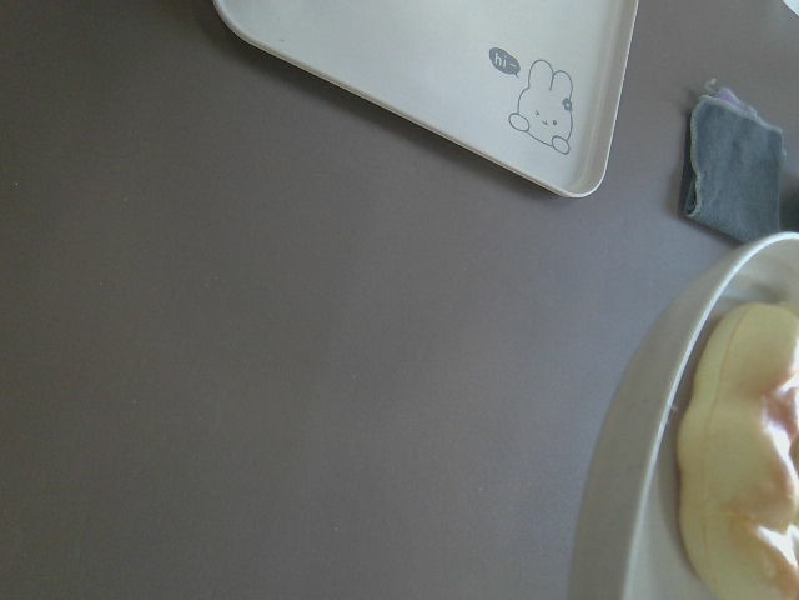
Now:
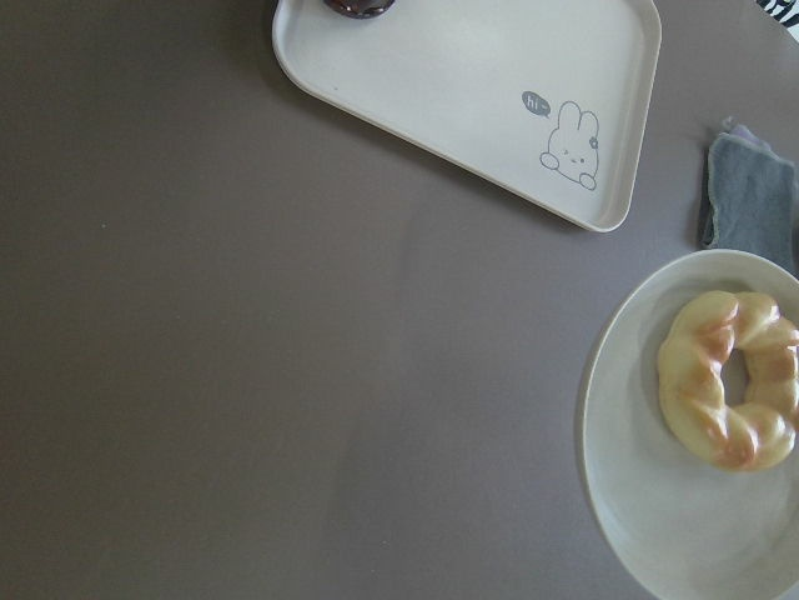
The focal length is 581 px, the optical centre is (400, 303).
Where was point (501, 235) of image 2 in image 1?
[466, 200]
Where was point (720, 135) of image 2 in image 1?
[703, 98]
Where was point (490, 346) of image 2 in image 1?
[455, 318]
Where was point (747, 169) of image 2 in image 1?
[732, 134]
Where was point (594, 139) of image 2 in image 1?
[568, 100]
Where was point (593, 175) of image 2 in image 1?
[567, 138]
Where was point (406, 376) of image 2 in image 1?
[363, 350]
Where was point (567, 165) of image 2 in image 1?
[538, 127]
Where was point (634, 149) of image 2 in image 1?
[610, 111]
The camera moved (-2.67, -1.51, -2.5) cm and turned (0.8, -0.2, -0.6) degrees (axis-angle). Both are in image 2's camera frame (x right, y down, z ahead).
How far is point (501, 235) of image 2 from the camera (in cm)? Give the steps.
Match in image 1: (466, 200)
Lens distortion: small
Without the rotation = (466, 200) rotated by (-0.8, 0.2, 0.6) degrees = (469, 209)
Parallax in x = 469 - 501 = -32 px
Pixels from centre = 469 - 400 = 69 px
Depth = (focal length × move right - pixels from centre × move ahead) / parallax = (581 × (-2.67) - 69 × (-2.5)) / (-32) = (-1551.27 - (-172.5)) / (-32) = -1378.77 / (-32) = 43.1 cm
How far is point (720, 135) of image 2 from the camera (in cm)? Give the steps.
Match in image 1: (703, 98)
Lens distortion: small
Without the rotation = (703, 98) rotated by (-0.8, 0.2, 0.6) degrees = (706, 110)
Parallax in y = 110 - 135 = -25 px
Pixels from centre = 110 - 303 = -193 px
Depth = (focal length × move down - pixels from centre × move ahead) / parallax = (581 × (-1.51) - (-193) × (-2.5)) / (-25) = (-877.31 - 482.5) / (-25) = -1359.81 / (-25) = 54.4 cm
